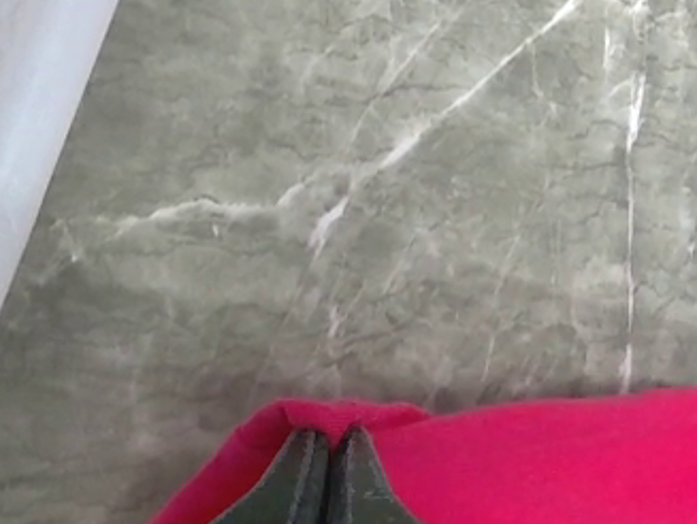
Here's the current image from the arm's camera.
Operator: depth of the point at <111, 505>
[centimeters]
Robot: 25.1 cm.
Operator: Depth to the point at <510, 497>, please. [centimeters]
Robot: 29.5 cm.
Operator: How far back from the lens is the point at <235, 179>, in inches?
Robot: 10.8 in.
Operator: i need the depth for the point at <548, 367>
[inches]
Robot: 12.6 in.
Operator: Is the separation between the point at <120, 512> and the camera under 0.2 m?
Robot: No.
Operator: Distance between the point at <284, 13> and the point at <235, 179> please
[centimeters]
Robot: 5.8 cm.
